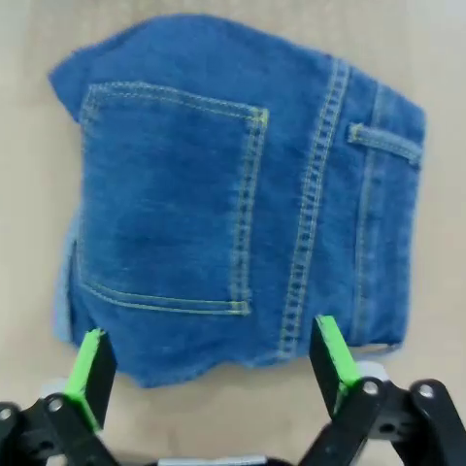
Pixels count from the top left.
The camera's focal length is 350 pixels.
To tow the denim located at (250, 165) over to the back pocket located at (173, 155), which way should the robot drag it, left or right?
Left.

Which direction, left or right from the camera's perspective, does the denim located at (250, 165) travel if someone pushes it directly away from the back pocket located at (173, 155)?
Right.

